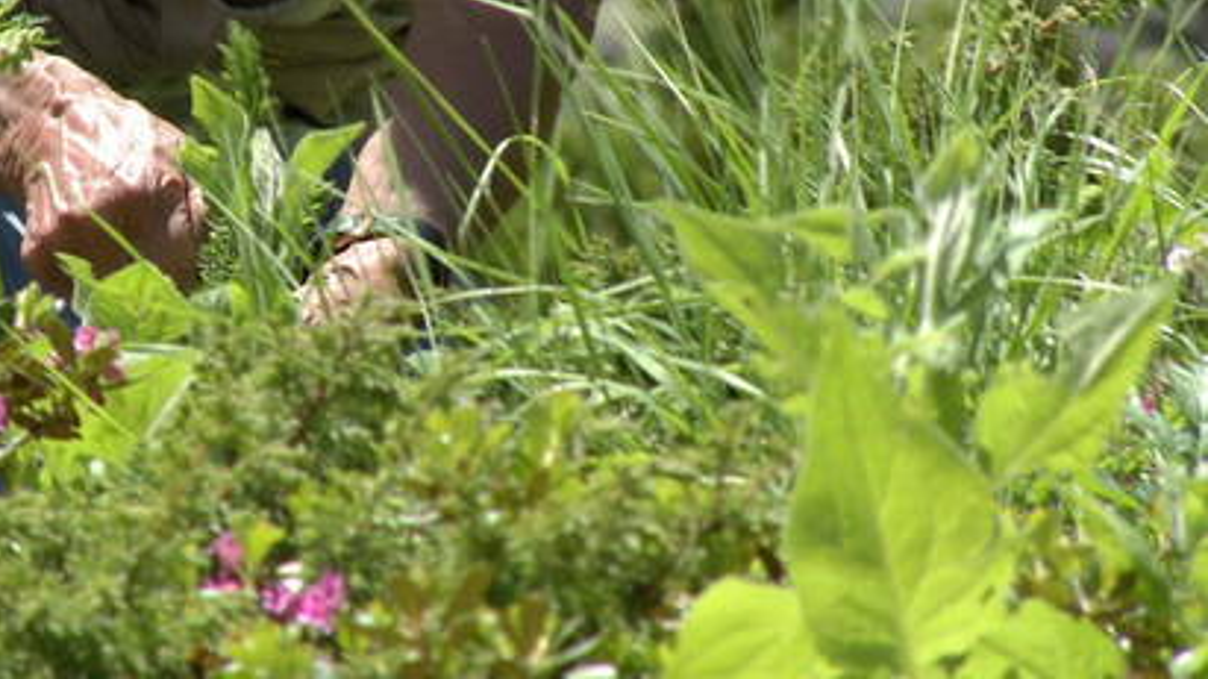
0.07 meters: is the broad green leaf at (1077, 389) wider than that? No.
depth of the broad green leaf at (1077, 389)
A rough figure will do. Roughly 1.3 meters.
